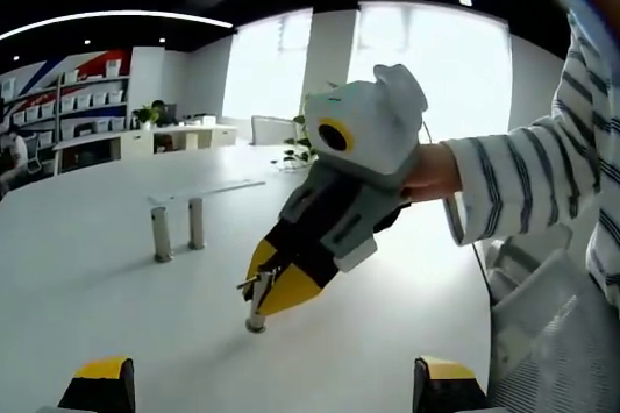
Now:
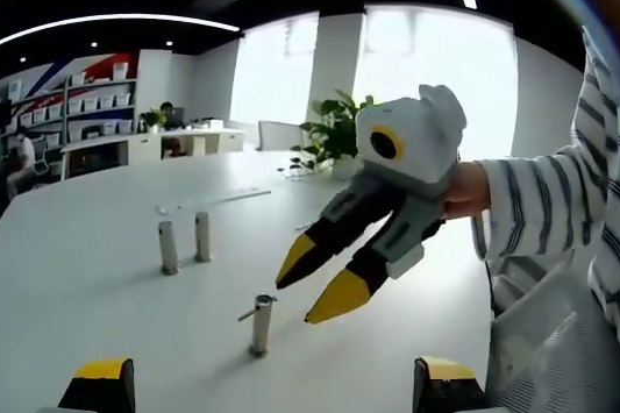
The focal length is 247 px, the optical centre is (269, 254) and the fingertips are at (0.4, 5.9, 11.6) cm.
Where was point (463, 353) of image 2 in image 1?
[462, 348]
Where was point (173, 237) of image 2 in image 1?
[166, 224]
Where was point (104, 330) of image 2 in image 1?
[97, 321]
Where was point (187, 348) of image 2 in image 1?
[182, 335]
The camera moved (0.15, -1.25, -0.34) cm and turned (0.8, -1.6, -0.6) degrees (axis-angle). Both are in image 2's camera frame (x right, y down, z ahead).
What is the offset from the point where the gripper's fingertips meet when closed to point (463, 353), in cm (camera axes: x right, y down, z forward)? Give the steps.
Match in image 1: (462, 348)
Lens distortion: too large to triangulate
Depth by eye ≈ 21.6 cm
Right of the camera ≈ 23.9 cm
Down from the camera ≈ 12.2 cm
From the fingertips = (right, down, depth) - fingertips = (23.9, 12.2, 21.6) - (0.4, 5.9, 11.6) = (23.5, 6.3, 10.0) cm
Between the fingers? no
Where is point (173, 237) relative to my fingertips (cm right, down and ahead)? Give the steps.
Match in image 1: (166, 224)
Lens distortion: too large to triangulate
Depth by eye ≈ 28.0 cm
Right of the camera ≈ -11.5 cm
Down from the camera ≈ -2.0 cm
From the fingertips = (right, down, depth) - fingertips = (-11.5, -2.0, 28.0) - (0.4, 5.9, 11.6) = (-11.9, -7.9, 16.4) cm
Between the fingers? no
